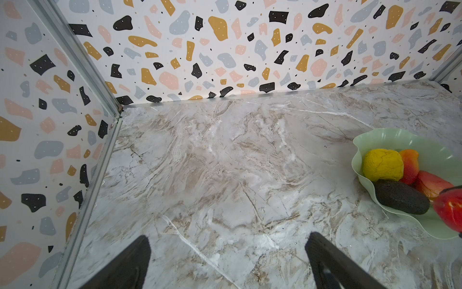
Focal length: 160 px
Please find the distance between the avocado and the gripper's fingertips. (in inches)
15.5 inches

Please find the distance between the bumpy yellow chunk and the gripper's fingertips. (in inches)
16.0 inches

